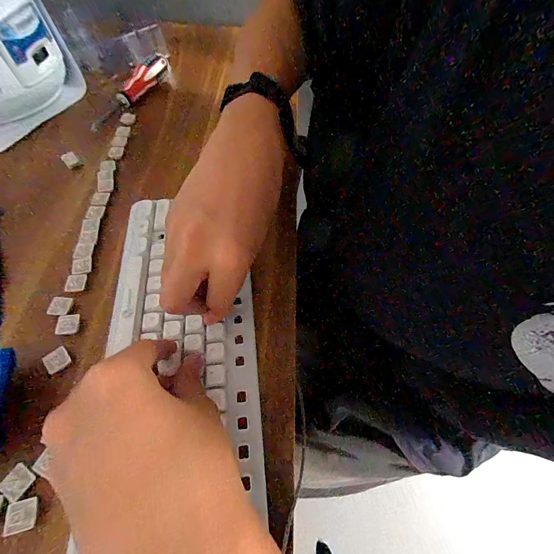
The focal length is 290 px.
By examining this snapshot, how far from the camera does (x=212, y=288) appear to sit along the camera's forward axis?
20.7cm

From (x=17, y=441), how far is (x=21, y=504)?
1.69 inches

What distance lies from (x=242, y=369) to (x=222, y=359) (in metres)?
0.02

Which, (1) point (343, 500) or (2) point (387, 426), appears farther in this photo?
(1) point (343, 500)

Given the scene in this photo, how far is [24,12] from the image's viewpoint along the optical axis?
0.37m

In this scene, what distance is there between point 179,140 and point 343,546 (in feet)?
1.88

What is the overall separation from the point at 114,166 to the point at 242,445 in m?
0.36

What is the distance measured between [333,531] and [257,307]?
31.7cm

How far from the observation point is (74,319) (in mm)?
264

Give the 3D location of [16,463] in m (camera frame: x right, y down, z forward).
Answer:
(-0.188, 0.134, 0.206)

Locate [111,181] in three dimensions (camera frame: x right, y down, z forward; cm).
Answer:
(-20.6, -11.9, 35.6)

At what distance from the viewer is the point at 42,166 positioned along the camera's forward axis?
0.37 metres

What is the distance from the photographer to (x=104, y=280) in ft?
0.96

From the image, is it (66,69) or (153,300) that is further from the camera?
(66,69)

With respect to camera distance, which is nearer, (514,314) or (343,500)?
(514,314)

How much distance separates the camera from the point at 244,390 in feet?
0.77

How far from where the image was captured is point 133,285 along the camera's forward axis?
10.50 inches

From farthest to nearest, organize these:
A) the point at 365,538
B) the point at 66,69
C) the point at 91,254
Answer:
1. the point at 66,69
2. the point at 365,538
3. the point at 91,254

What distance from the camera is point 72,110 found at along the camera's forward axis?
42.8 cm

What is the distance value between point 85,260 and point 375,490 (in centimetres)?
46.2

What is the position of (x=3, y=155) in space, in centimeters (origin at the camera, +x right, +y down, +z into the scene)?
(-37.0, -16.4, 38.5)

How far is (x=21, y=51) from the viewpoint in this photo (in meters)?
0.38

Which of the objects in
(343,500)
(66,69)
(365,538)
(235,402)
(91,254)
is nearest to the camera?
(235,402)
